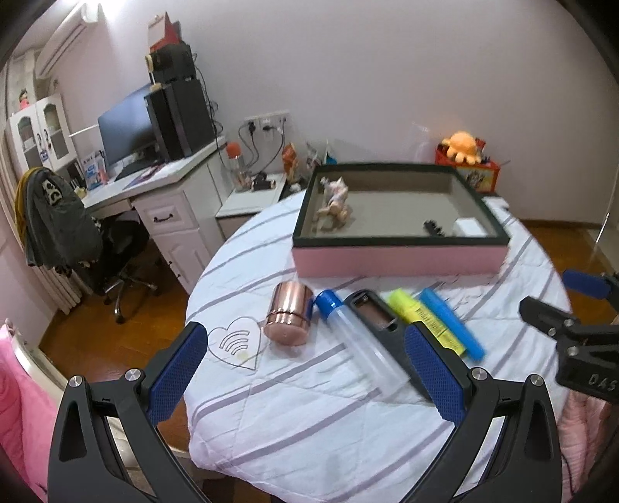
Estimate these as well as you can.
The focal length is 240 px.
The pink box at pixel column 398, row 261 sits 261 millimetres from the camera.
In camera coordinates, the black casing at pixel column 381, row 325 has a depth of 220 millimetres.
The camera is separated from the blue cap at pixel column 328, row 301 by 233 millimetres.
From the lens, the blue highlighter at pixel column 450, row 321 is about 199 millimetres away.
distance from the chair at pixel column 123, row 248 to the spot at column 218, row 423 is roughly 1337 millimetres
